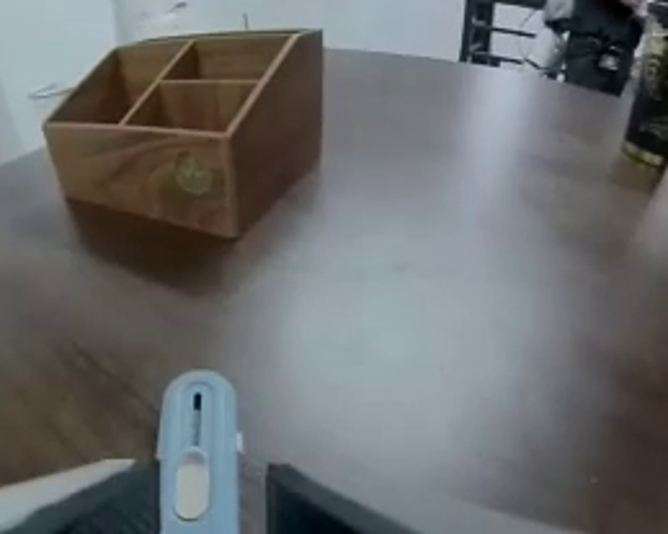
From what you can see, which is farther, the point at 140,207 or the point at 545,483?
the point at 140,207

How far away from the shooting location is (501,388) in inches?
6.91

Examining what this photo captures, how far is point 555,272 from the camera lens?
0.248m

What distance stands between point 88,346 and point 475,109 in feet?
1.754

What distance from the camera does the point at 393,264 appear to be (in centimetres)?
23.9

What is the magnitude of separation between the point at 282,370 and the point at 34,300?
6.14 inches

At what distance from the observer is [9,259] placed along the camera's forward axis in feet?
0.701

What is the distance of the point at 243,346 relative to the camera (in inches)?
7.06

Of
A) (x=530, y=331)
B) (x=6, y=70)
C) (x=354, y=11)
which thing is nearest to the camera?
(x=530, y=331)

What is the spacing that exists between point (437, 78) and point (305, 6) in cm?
254.8

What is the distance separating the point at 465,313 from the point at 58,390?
20.7cm

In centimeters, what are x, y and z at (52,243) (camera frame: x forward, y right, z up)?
(23.0, -19.9, 1.8)

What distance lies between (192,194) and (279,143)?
0.072 m

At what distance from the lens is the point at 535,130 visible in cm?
47.1

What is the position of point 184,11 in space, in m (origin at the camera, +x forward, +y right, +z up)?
(1.510, -0.609, 1.186)

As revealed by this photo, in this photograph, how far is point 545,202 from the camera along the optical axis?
32.0cm

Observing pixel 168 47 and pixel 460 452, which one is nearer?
pixel 460 452

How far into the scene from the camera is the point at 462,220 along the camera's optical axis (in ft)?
0.933

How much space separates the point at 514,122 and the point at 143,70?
436 mm

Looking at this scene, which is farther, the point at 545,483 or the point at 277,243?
the point at 277,243

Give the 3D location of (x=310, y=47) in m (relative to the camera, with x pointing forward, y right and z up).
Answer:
(0.272, -0.010, 0.161)

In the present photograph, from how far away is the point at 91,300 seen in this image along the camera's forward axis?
19.1cm

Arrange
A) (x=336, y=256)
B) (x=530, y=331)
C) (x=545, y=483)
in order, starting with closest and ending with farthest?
(x=545, y=483)
(x=530, y=331)
(x=336, y=256)
